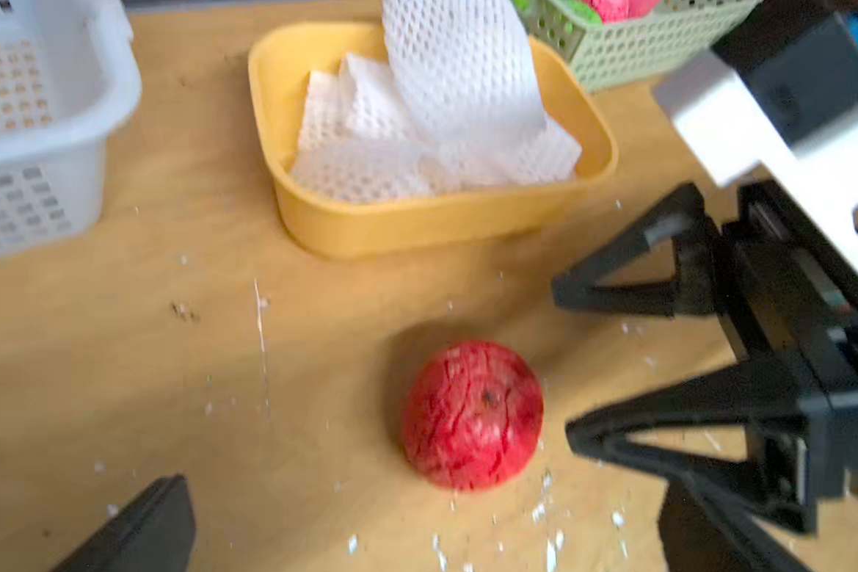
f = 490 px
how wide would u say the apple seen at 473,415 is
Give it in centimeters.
Just about 6.6 cm.
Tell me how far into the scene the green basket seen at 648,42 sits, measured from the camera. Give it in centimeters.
47.9 cm.
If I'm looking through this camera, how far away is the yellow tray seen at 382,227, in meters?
The yellow tray seen at 382,227 sits about 0.300 m away.
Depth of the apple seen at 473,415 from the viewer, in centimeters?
That's 22.6 cm.
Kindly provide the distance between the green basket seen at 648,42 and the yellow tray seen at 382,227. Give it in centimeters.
It comes to 34.6 cm.
